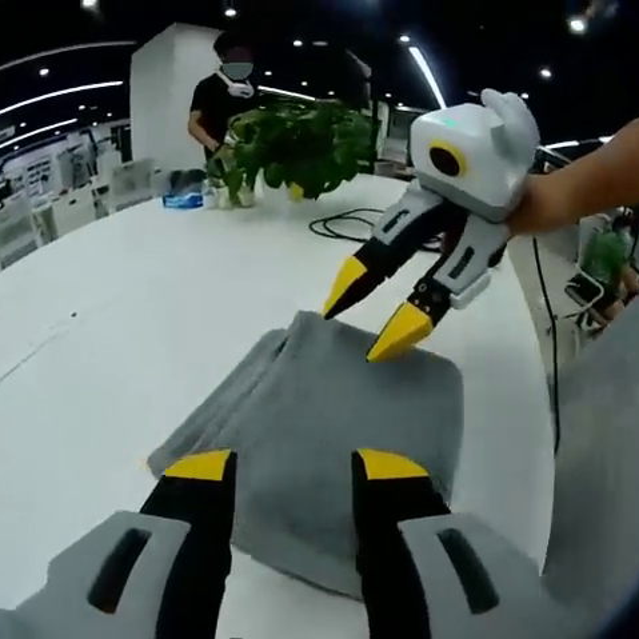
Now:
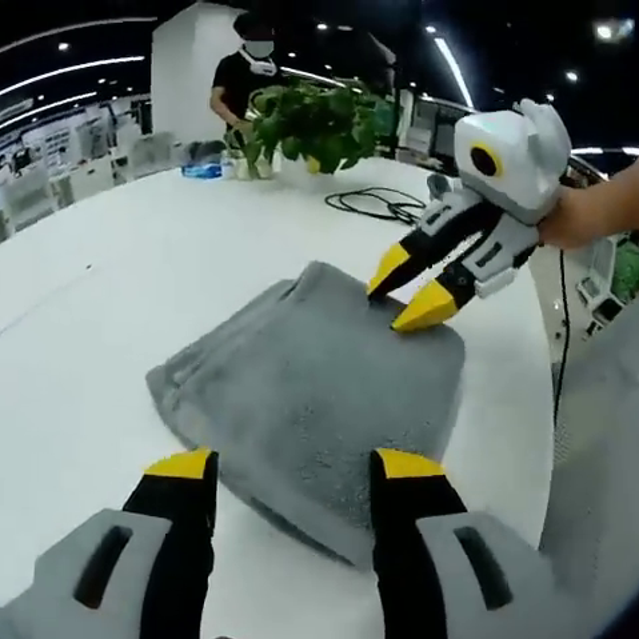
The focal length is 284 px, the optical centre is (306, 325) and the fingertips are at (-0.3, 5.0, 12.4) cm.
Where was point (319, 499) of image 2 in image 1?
[318, 544]
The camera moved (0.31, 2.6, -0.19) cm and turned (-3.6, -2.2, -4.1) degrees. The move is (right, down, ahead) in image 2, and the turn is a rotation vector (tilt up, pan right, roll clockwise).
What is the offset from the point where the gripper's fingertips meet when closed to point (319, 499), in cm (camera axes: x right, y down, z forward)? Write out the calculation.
Match in image 1: (318, 544)
Lens distortion: too large to triangulate
Depth: about 13.1 cm
Right of the camera: about 0.7 cm
Down from the camera: about 9.3 cm
Offset = (right, down, depth) - fingertips = (0.7, 9.3, 13.1) - (-0.3, 5.0, 12.4) = (1.0, 4.3, 0.7) cm
Between the fingers? no
